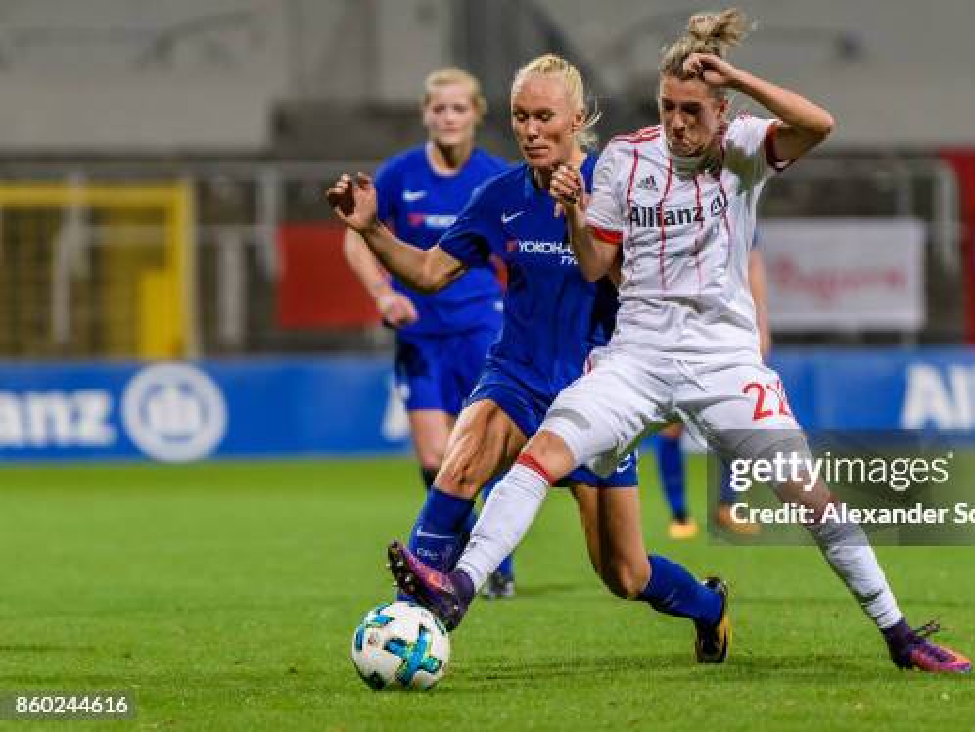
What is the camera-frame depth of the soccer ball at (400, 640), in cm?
1418.7
